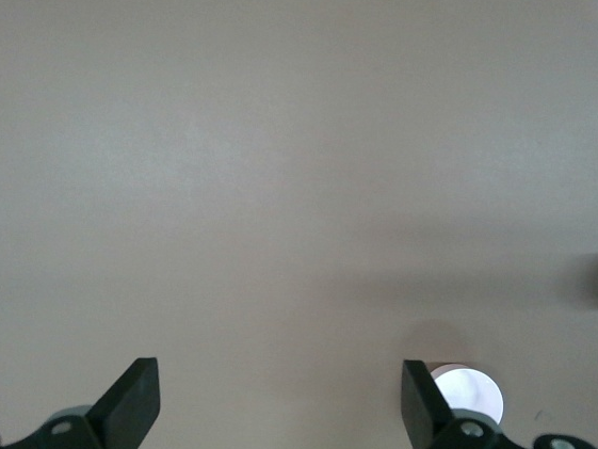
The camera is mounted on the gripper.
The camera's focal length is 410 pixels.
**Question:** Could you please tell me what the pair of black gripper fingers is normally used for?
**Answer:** They are normally used for grasping and holding objects.

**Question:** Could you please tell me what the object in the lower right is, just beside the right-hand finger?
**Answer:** It is a small round object with a bright white face and a slightly pinkish edge, though I can't tell exactly what it is.

**Question:** depth from camera for pixel x=134, y=214
Use a full sentence.
**Answer:** Judging by eye, pixel x=134, y=214 is 62.0 cm from the camera.

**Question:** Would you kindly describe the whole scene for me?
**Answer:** The view is mostly a plain, beige-grey surface with soft reflections and faint shadows. Two black gripper fingers reach in from the bottom edge, and a small, round, white-topped object sits beside the right one. A blurry dark patch is also visible at the right edge.

**Question:** How far is pixel x=122, y=4 located from the point near x=470, y=394? Use a full sentence.
**Answer:** The straight-line distance between pixel x=122, y=4 and the point near x=470, y=394 is 77.0 cm.

